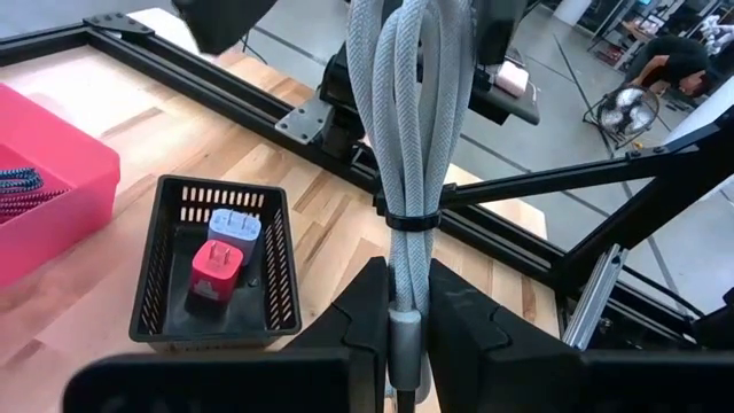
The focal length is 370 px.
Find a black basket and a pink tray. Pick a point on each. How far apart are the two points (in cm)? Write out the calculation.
Black basket: at (177, 322), depth ≈ 29.7 cm
Pink tray: at (44, 143), depth ≈ 33.0 cm
Offset across the image ≈ 20.4 cm
Depth offset = 33.0 - 29.7 = 3.3 cm
Straight-line distance = sqrt(offset across the image^2 + depth offset^2) = sqrt(20.4^2 + 3.3^2) = 20.7 cm
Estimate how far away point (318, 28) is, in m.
2.987
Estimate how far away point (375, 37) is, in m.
0.076
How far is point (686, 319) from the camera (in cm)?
54.0
